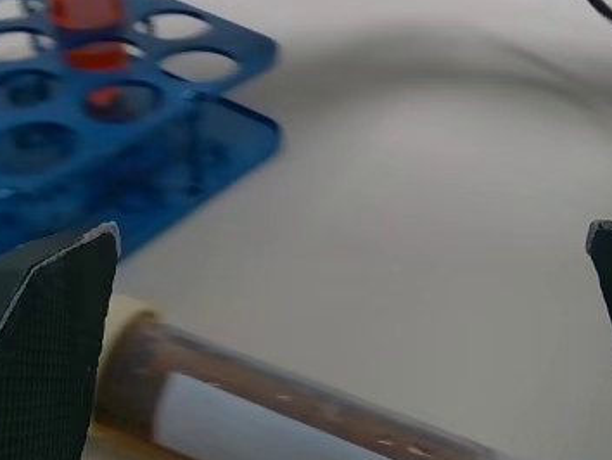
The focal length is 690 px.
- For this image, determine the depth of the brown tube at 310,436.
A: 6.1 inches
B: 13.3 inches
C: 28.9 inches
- A: 6.1 inches
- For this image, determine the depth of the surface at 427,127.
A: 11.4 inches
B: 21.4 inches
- A: 11.4 inches
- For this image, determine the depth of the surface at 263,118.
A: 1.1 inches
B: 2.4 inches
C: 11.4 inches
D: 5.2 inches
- C: 11.4 inches
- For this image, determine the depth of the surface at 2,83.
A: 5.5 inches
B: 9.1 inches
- B: 9.1 inches
